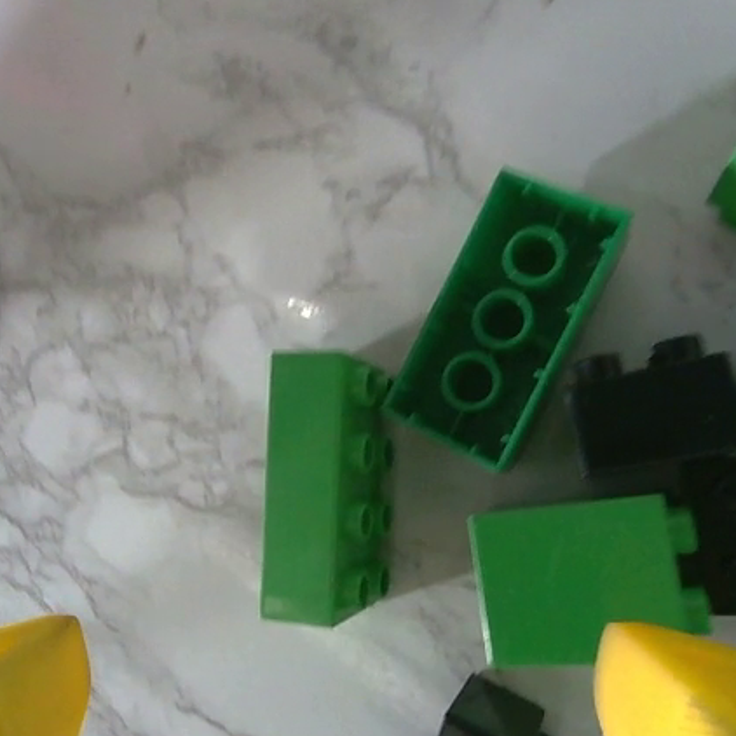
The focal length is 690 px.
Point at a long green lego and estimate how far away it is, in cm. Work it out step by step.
Pixel: (328, 515)
Opposite edges: (323, 625), (334, 353)
Span in the image = sqrt((334 - 323)^2 + (625 - 353)^2) = 272 px
Real span ≈ 6.2 cm
Depth = focal length * real span / span in the image = 690 * 6.2 / 272 = 15.7 cm
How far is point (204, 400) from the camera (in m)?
0.209
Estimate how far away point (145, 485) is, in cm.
21.3
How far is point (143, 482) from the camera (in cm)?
21.4
